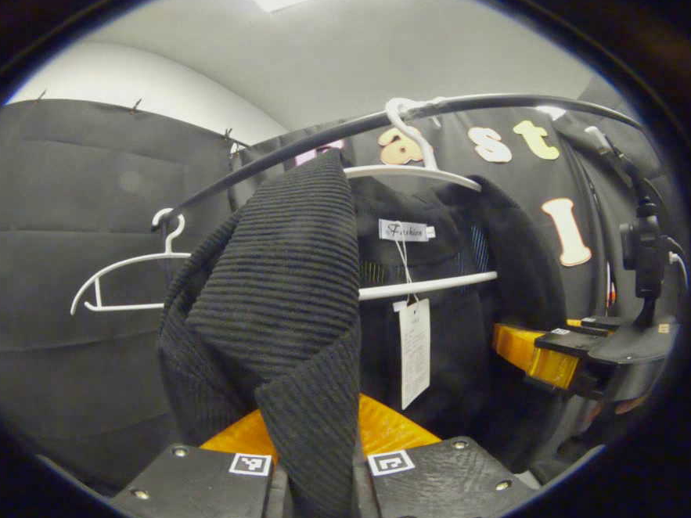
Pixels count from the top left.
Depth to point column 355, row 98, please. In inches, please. 92.9in
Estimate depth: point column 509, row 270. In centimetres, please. 17.8cm
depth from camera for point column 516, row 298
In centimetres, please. 17.0cm
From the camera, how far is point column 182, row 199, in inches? 36.7in
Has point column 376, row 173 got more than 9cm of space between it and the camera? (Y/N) Y
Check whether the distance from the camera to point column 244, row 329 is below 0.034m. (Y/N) N
